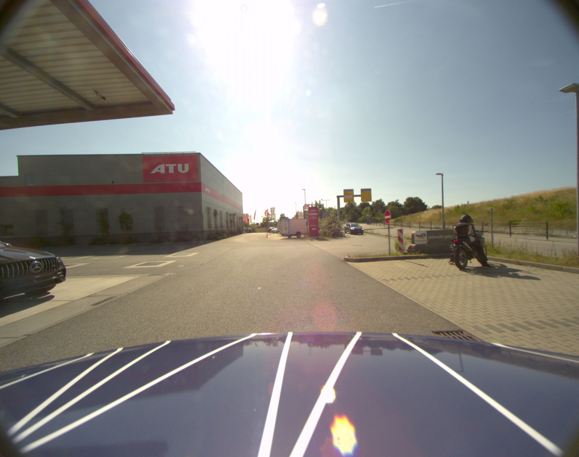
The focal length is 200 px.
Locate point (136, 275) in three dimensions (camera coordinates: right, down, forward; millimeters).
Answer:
(-5788, 1685, 7644)

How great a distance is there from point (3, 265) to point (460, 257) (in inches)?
439

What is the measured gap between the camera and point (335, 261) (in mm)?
8940

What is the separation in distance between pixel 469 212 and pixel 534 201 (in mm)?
7493

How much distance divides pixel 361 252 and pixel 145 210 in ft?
69.8

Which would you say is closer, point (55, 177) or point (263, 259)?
point (263, 259)

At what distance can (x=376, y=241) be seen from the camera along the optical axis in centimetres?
1995

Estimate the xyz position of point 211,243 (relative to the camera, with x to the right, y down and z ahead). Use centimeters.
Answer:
(-776, 127, 2000)

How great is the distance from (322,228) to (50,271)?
23443 millimetres

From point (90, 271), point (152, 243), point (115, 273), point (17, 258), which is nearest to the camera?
point (17, 258)

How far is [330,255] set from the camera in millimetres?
10795

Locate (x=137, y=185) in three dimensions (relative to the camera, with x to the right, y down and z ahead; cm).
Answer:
(-1566, -466, 2075)

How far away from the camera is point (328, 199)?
62.6 metres

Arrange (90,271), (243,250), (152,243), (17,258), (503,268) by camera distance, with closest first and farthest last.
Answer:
(17,258), (503,268), (90,271), (243,250), (152,243)

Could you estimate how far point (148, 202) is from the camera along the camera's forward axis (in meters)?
20.9

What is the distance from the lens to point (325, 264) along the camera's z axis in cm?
855

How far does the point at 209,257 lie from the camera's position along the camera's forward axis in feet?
38.1

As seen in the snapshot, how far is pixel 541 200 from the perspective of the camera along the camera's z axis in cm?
2716

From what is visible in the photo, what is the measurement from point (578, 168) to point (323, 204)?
26.7m

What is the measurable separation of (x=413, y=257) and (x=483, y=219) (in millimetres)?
32209

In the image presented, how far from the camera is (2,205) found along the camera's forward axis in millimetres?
20156

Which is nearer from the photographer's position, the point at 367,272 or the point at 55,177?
the point at 367,272

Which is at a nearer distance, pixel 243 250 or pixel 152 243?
pixel 243 250
